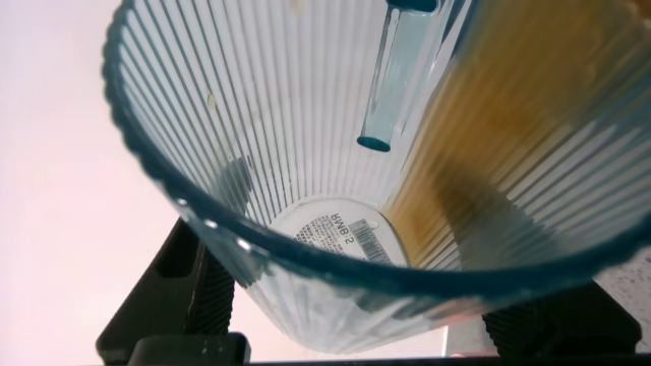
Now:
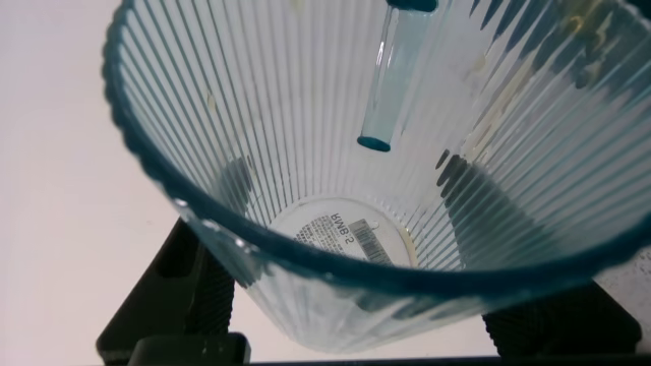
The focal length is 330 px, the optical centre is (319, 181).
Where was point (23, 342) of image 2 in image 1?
out of view
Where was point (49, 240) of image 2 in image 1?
out of view
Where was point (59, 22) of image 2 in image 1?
out of view
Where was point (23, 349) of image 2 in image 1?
out of view
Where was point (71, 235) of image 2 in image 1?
out of view
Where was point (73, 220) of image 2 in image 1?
out of view
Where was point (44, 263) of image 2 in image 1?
out of view
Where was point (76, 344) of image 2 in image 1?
out of view
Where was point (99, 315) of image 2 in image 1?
out of view
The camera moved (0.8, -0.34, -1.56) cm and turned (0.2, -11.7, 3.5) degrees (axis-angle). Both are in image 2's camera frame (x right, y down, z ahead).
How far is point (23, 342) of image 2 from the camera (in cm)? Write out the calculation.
In image 1: out of view, so can't triangulate
Depth ≈ 32.3 cm
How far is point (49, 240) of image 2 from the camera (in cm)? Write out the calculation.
In image 1: out of view, so can't triangulate
Depth ≈ 34.5 cm
